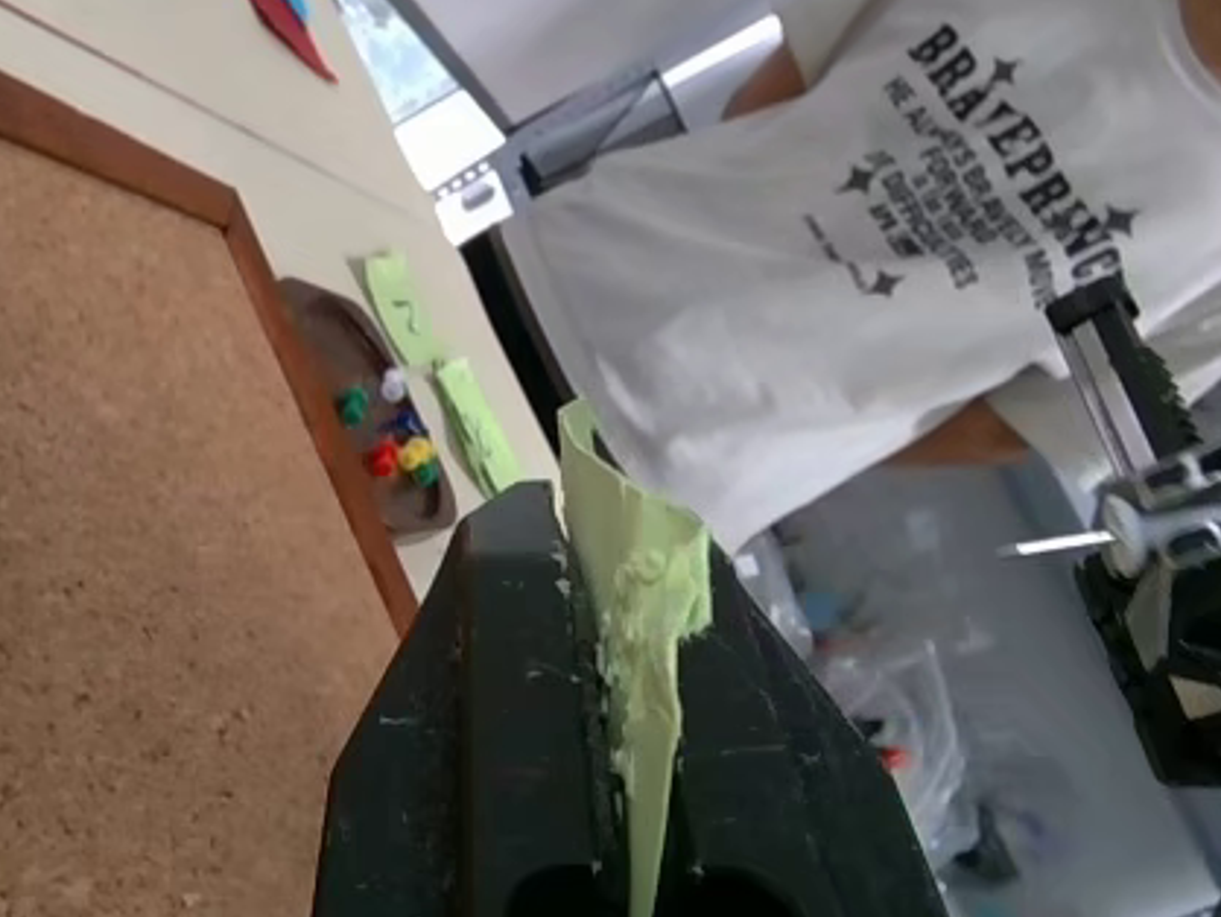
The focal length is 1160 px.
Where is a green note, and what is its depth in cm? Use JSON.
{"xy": [392, 296], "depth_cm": 49.3}
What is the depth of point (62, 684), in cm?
17.9
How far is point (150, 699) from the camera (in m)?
0.197
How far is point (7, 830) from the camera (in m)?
0.156
